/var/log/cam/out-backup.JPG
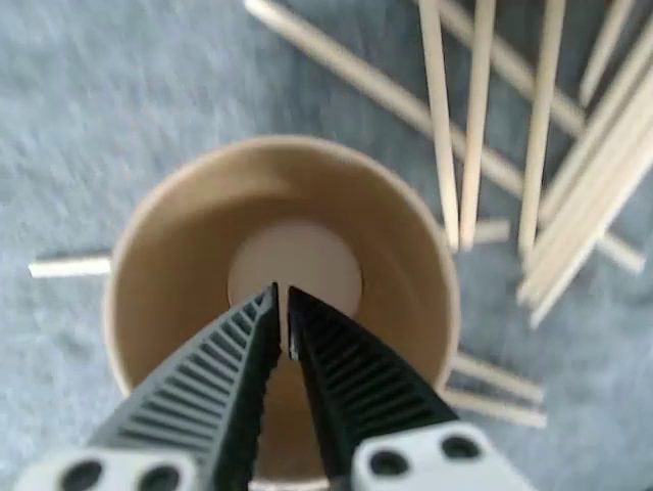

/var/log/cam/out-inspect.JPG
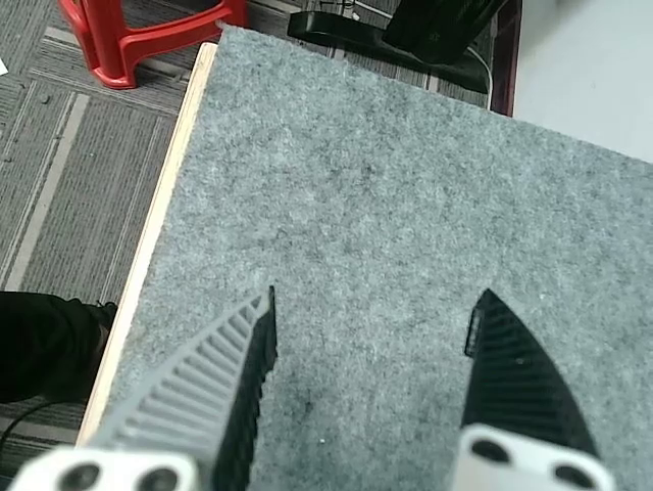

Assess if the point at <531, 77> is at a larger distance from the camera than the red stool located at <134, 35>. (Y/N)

Y

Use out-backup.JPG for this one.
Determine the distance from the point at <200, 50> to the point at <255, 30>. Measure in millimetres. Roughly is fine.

20 mm

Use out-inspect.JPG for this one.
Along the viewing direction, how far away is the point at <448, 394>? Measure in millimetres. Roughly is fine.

207 mm

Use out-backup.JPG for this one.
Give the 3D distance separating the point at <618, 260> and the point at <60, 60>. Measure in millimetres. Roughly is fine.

229 mm

